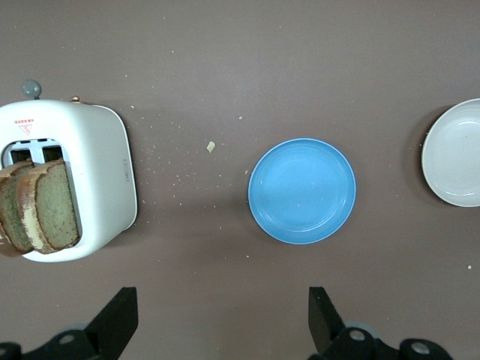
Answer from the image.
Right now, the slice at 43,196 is 282 mm from the gripper tips.
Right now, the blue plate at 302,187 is 410 mm from the gripper tips.
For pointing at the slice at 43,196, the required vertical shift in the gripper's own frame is up.
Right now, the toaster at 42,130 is 349 mm from the gripper tips.
